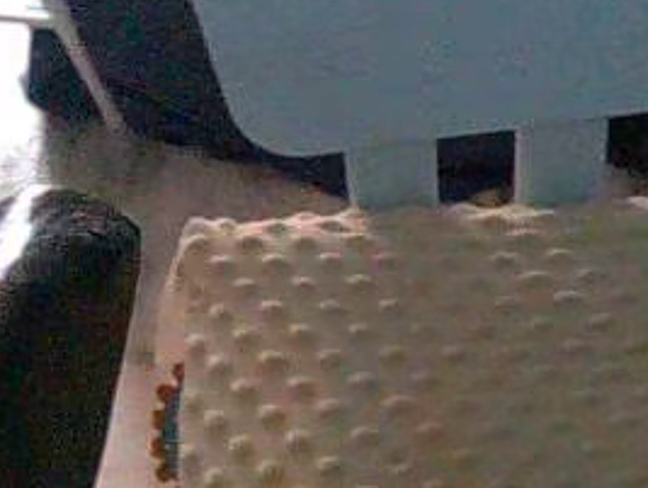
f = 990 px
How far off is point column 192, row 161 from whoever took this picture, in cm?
Roughly 110.2 centimeters.
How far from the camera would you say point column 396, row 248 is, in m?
Roughly 0.482 meters.
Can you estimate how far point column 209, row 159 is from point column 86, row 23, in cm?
Roughly 19.8 centimeters.
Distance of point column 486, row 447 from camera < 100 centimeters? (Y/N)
Y.
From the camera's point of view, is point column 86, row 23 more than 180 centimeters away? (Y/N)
N.
